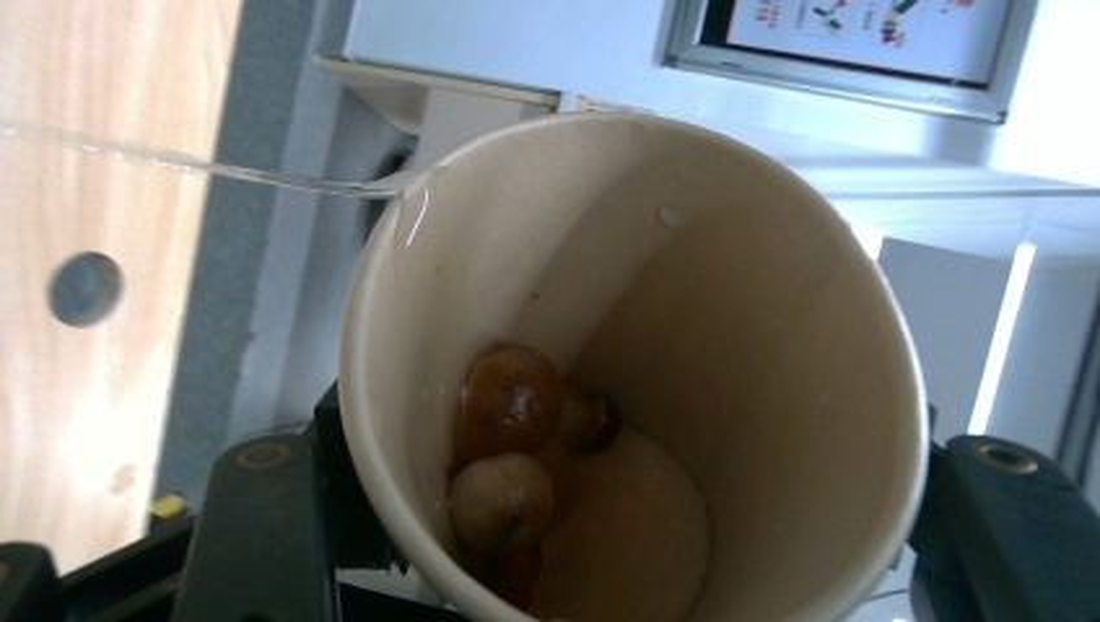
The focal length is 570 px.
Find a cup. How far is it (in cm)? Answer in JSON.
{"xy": [605, 239], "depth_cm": 12.8}
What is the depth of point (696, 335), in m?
0.134
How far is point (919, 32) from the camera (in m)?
1.300
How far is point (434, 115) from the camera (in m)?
1.493
